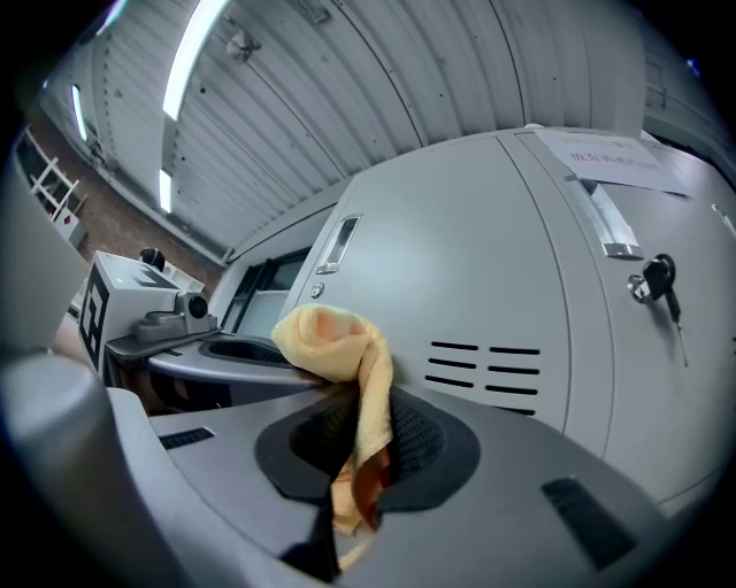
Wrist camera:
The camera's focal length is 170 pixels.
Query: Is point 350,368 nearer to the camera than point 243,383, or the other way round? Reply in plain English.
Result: From the camera's viewpoint, the closer of point 243,383 and point 350,368 is point 243,383.
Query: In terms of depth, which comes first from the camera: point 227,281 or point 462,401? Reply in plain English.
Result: Comparing point 227,281 with point 462,401, the nearer to the camera is point 462,401.
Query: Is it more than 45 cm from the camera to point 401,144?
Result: Yes
